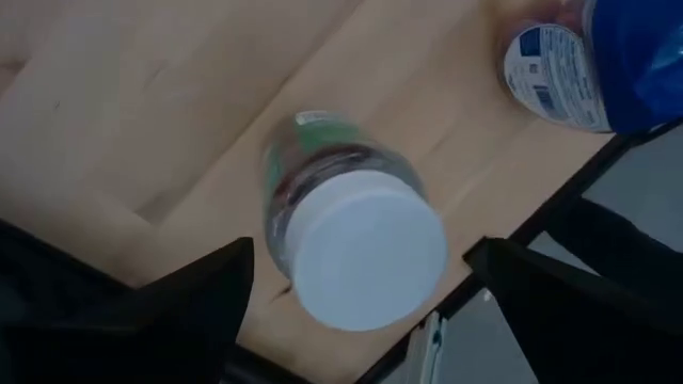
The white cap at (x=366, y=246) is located 5 mm from the end effector's fingertips.
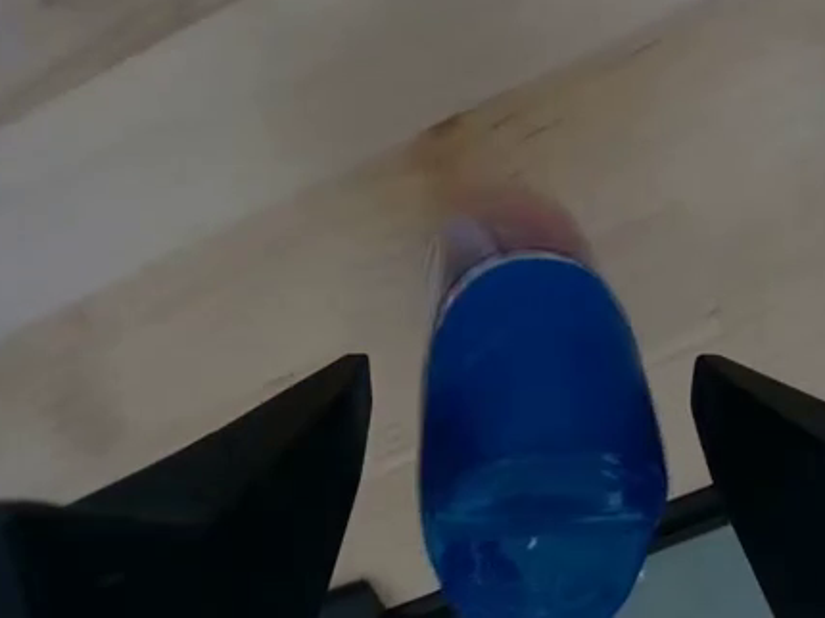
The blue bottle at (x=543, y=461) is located 18 mm from the end effector's fingertips.
